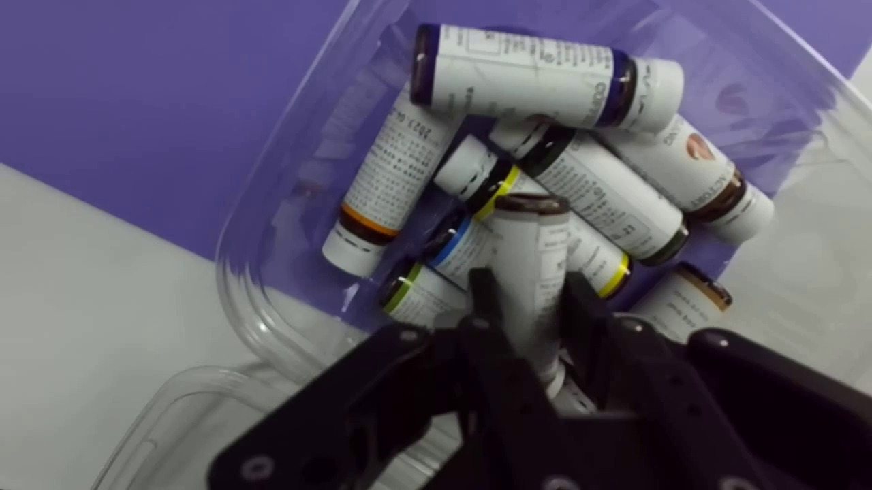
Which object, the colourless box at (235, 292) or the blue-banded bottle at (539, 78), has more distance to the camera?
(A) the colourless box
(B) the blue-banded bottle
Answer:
A
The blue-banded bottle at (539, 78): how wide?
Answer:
2.1 centimeters
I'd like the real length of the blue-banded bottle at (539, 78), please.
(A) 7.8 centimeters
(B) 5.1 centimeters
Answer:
A
